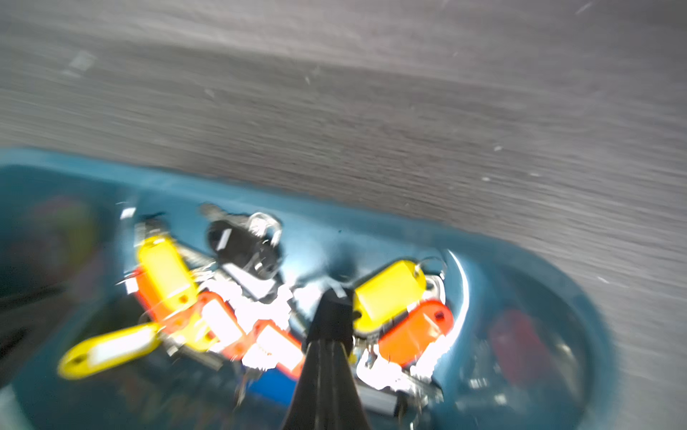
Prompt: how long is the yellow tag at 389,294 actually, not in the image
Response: approximately 1.6 in

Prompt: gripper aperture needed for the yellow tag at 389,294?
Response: approximately 1.0 in

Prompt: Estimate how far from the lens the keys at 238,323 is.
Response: approximately 6.2 in

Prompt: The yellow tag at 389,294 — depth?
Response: approximately 5.3 in

